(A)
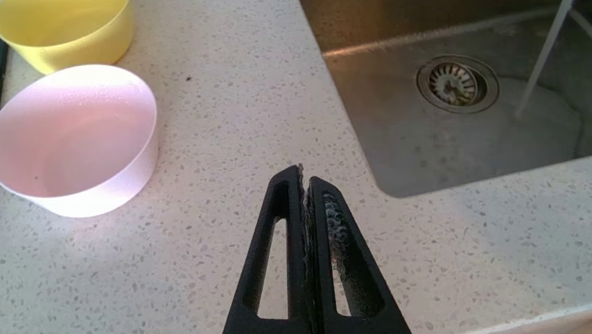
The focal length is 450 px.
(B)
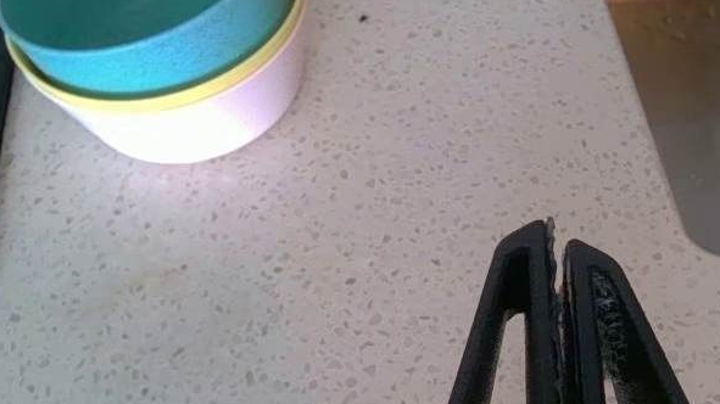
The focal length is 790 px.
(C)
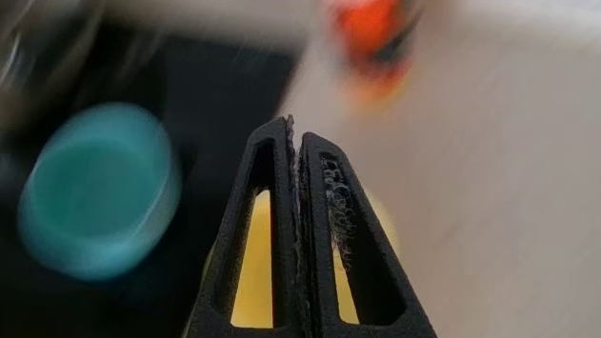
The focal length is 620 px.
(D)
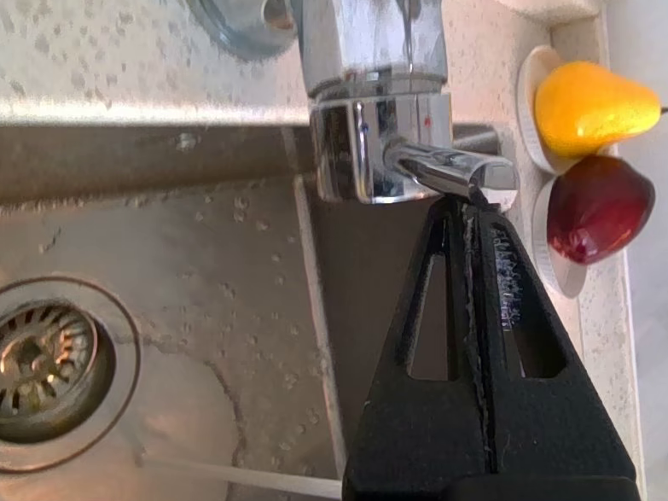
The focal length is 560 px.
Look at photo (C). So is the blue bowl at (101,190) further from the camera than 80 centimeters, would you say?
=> No.
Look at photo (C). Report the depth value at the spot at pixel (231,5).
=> About 57.4 centimeters.
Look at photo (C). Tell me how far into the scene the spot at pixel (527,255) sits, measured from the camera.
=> About 45.2 centimeters.
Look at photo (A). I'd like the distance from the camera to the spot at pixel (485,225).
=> About 32.0 centimeters.
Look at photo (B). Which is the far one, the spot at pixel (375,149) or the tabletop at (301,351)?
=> The spot at pixel (375,149).
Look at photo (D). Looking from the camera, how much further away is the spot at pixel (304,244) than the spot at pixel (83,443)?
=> About 16.0 centimeters.
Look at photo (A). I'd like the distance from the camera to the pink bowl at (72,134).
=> About 36.6 centimeters.
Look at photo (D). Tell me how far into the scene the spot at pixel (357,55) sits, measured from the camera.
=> About 18.8 centimeters.
